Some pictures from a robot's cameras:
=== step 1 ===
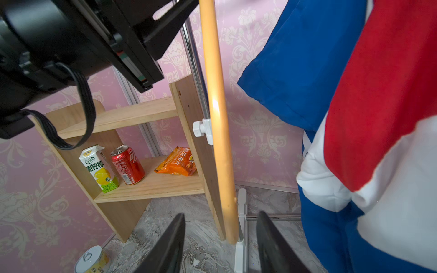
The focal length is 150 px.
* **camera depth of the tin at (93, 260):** 19.0 inches
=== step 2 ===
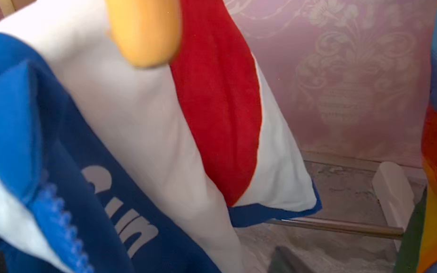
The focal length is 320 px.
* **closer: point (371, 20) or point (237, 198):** Point (237, 198)
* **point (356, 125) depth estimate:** 25.8 inches
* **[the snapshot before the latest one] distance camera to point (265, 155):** 24.3 inches
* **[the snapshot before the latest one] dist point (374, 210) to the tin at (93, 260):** 27.9 inches
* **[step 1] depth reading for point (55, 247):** 20.7 inches
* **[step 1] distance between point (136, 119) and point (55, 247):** 22.5 inches
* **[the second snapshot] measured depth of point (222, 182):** 7.9 inches
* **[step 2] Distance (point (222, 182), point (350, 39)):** 16.6 inches
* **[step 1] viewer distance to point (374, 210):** 4.6 inches
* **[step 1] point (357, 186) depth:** 4.8 inches
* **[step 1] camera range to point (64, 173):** 21.6 inches
